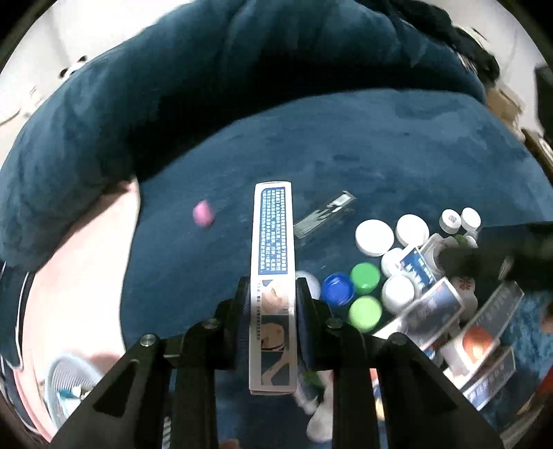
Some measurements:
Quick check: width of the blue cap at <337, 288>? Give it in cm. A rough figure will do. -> 3 centimetres
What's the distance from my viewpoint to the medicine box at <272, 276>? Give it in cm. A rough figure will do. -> 12 centimetres
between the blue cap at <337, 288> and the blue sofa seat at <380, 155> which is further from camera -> the blue sofa seat
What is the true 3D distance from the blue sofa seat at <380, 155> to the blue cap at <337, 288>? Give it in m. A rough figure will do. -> 0.22 metres
